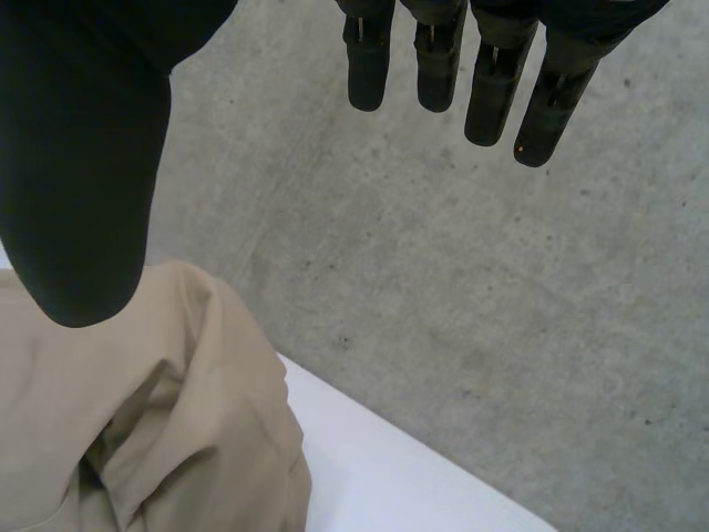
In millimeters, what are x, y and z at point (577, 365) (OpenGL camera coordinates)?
(327, -148, -625)

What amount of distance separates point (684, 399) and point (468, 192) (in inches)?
16.30

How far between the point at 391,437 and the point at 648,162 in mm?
525

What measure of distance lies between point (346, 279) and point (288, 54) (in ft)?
1.176

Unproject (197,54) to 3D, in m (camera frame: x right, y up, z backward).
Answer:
(-0.246, 0.334, -0.698)

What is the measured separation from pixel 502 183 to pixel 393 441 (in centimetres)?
40.6

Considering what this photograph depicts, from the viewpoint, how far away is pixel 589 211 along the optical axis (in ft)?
1.978

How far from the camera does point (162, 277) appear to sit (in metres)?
0.372

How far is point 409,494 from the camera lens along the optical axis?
0.536 m

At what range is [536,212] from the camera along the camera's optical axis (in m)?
0.618

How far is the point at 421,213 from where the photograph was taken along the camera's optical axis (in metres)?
0.652

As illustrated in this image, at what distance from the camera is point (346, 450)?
0.553 meters

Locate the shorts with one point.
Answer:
(143, 421)

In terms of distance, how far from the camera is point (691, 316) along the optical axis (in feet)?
1.924

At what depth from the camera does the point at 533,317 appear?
63.2 cm

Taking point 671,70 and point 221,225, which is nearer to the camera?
point 671,70
